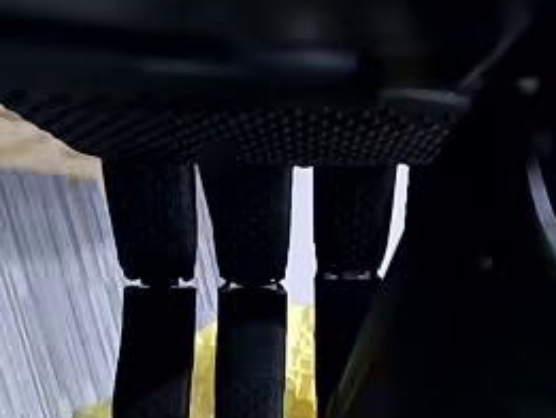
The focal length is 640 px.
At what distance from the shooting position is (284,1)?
5.0 cm

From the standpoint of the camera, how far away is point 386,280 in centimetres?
6.4

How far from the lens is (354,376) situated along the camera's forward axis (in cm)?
6.7

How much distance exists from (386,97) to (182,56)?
0.018 metres

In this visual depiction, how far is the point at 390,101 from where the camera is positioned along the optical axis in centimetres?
6.0

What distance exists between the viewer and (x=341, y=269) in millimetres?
136

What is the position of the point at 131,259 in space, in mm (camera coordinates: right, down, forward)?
(-32, 11, 144)

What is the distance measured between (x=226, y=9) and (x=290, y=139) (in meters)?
0.033

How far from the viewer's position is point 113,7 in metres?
0.053

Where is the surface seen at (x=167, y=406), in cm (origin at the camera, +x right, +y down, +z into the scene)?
(-2.5, 4.5, 14.3)

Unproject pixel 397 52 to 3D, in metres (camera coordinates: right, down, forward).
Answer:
(0.009, -0.012, 0.053)

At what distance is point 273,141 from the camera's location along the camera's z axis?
8.6 cm

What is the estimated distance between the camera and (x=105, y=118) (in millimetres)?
81

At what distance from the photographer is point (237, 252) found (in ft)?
0.459
